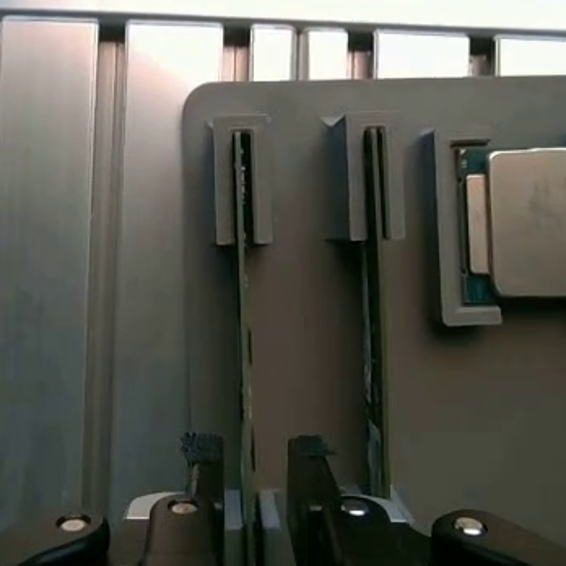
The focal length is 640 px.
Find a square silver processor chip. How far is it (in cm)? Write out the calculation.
Location: (550, 197)
Endpoints: (553, 148), (553, 296)
Span in the image = 296 - 148 = 148 px
Physical span ≈ 4.3 cm
Depth = focal length × physical span / span in the image = 640 × 4.3 / 148 = 18.6 cm
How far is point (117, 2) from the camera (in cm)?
20.5
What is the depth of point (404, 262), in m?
0.195
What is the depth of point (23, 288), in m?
0.200
